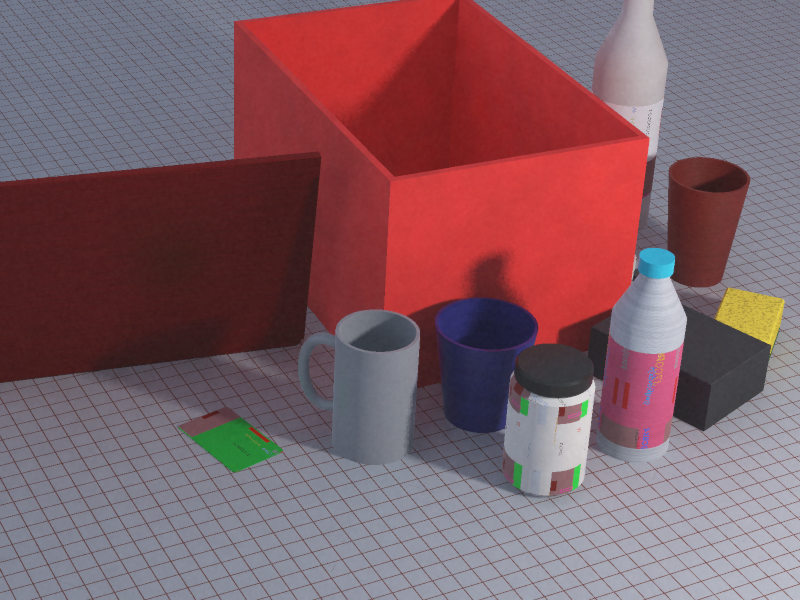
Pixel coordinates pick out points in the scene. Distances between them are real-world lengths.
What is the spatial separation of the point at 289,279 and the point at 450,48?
0.42 metres

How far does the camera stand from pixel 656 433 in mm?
1596

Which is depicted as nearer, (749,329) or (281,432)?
(281,432)

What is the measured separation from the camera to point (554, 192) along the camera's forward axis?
1651mm

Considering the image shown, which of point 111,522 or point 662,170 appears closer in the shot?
point 111,522

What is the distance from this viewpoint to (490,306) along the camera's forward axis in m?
1.65

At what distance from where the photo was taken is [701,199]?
71.56 inches

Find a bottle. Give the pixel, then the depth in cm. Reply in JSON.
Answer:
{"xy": [642, 363], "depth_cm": 155.5}

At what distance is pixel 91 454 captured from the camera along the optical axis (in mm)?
1579

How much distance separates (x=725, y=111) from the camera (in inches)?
89.03

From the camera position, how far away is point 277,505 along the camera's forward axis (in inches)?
60.22

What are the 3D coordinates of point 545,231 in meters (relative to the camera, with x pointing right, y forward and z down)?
(0.132, 1.668, -0.062)

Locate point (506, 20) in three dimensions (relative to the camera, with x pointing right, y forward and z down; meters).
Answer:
(0.144, 2.485, -0.379)

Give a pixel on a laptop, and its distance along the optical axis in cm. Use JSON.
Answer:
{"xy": [155, 264], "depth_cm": 162.7}

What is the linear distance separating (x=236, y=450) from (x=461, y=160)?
0.56 m

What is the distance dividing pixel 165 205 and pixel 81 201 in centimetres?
7.4

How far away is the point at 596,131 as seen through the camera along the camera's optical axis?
1.74 metres

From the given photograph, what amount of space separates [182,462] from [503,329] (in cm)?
31.3

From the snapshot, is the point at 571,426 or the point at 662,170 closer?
the point at 571,426
